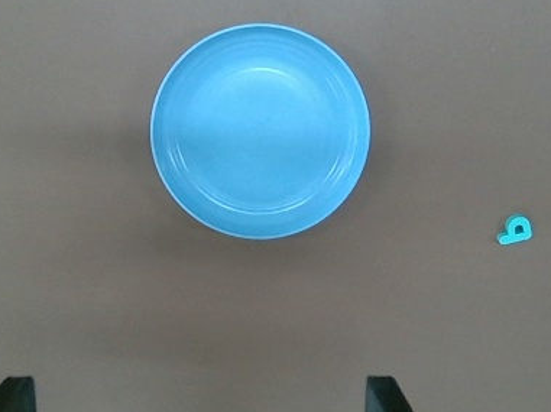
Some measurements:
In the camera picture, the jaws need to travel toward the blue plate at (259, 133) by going up.
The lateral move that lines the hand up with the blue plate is 30 millimetres right.
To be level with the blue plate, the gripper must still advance 366 millimetres.
